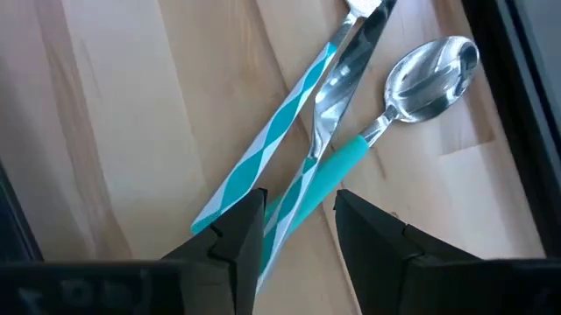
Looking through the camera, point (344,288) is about 6 inches away.
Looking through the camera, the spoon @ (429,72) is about 6 inches away.
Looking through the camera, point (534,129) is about 6 inches away.
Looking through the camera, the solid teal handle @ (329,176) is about 6 inches away.
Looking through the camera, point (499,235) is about 7 inches away.
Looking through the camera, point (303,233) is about 6 inches away.
